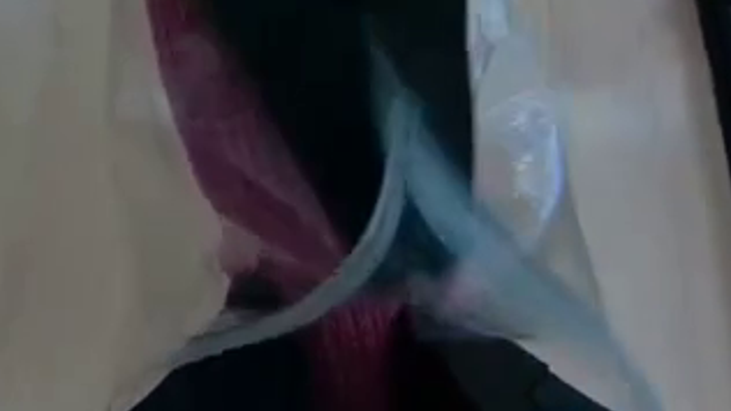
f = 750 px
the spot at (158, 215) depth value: 28 centimeters.
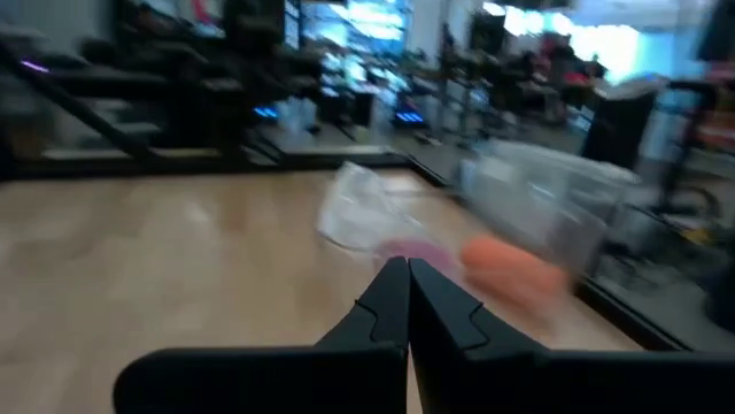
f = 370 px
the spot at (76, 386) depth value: 26 centimeters.
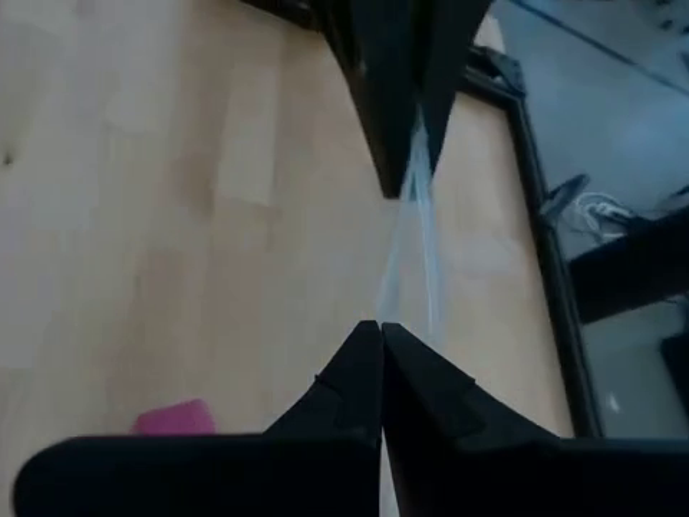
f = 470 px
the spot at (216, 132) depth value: 38 centimeters.
